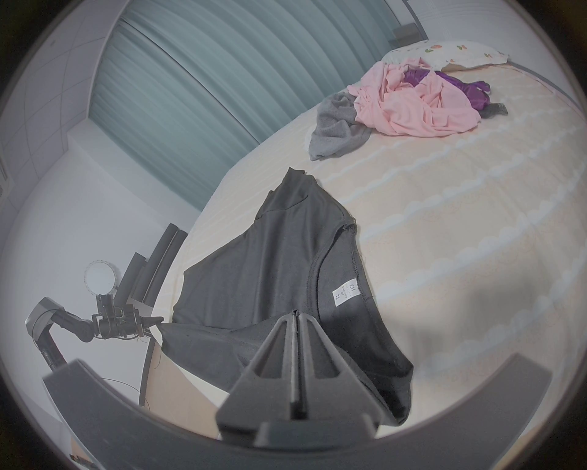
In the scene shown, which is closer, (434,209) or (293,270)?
(434,209)

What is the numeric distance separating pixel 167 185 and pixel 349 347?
3026 mm

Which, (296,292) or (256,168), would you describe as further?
(256,168)

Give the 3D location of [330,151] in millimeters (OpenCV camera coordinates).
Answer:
(82, -181, 317)

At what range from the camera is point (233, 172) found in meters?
1.169

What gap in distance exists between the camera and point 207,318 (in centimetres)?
28.5

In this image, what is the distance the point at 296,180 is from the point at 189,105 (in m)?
1.806

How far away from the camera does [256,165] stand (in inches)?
30.42

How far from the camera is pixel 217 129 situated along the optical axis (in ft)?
4.553

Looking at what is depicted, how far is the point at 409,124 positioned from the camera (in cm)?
20.7

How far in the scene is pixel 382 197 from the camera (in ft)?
0.657

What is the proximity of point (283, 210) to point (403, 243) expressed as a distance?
0.734 ft

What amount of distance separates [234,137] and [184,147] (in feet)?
2.417

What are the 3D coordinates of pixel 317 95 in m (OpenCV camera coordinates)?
(0.206, -1.178, 1.064)

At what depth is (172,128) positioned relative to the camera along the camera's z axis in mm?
1349

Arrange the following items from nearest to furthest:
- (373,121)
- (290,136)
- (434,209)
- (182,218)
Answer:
(434,209)
(373,121)
(290,136)
(182,218)

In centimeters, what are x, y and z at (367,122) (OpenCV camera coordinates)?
(15.2, -23.0, 26.4)

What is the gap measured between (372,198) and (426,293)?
0.145 meters

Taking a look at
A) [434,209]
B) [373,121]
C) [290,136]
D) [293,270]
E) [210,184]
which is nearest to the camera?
[434,209]

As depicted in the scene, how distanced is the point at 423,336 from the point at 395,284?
0.185 feet

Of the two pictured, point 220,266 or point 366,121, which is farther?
point 220,266

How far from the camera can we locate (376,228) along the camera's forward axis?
0.602ft

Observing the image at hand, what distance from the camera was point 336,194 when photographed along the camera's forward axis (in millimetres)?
263
